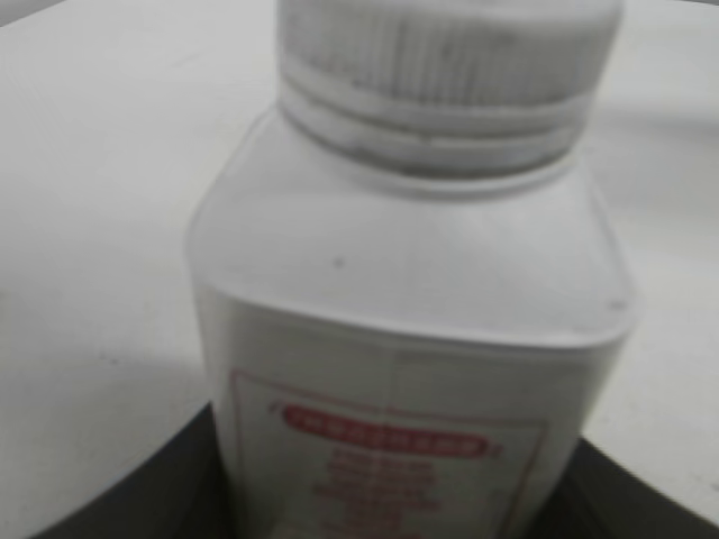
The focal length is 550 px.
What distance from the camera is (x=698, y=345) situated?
19.2 centimetres

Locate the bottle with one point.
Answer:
(409, 338)

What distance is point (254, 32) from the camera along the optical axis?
0.440 meters

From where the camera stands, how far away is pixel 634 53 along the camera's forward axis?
44.3cm

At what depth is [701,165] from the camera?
0.297 meters

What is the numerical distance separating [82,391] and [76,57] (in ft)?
0.969

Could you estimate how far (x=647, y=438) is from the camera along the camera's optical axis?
0.161m

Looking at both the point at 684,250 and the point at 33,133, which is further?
the point at 33,133

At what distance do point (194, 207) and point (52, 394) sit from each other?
102mm

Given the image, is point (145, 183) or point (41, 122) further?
point (41, 122)

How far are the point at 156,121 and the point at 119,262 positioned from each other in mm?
124

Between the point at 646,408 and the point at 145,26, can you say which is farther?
the point at 145,26

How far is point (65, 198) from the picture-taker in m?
0.243

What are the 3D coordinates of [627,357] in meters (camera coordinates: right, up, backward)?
(0.089, -0.035, -0.185)

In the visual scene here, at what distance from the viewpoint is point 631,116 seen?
34.5 cm

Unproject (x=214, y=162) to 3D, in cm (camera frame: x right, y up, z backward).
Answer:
(-7.2, 4.4, -27.5)

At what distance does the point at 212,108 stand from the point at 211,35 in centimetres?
13.4

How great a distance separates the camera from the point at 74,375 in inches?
6.62
